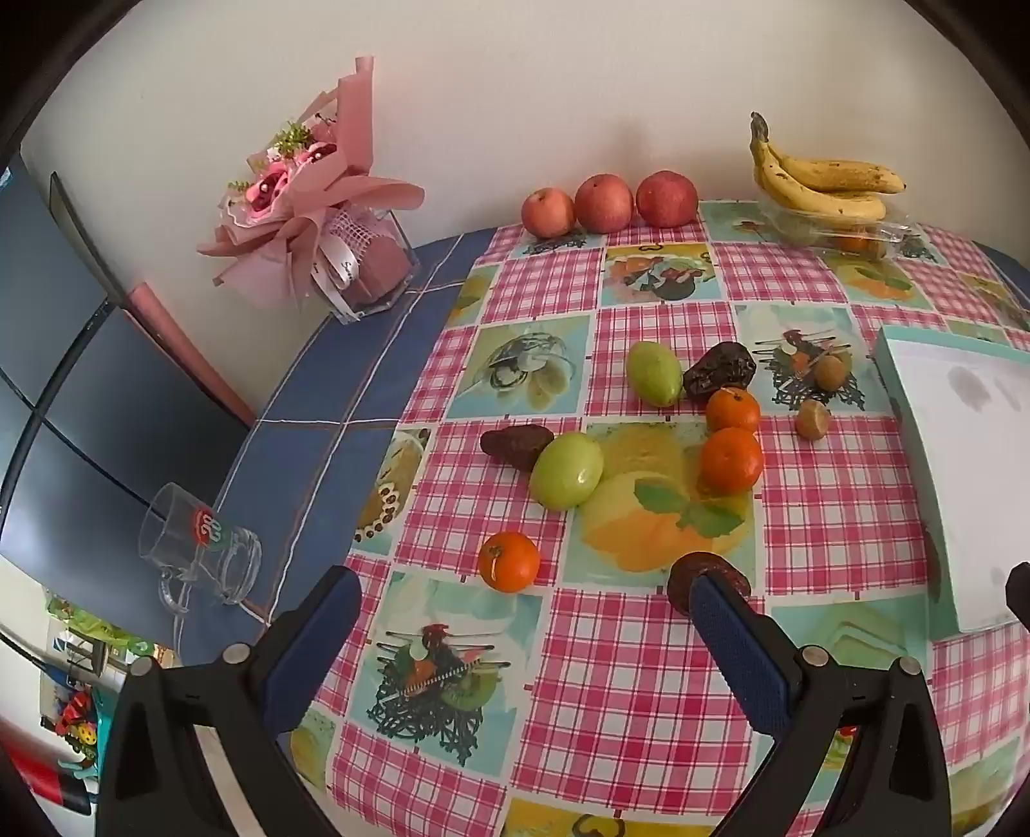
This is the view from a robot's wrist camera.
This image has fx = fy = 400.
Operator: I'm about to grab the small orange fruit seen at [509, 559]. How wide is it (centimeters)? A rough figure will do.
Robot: My estimate is 4 cm.
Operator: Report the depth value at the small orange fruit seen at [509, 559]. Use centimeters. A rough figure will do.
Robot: Approximately 21 cm.
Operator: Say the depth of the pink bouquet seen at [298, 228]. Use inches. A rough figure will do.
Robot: Depth: 13 in.
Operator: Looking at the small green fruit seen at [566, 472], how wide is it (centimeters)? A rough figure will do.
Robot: 4 cm
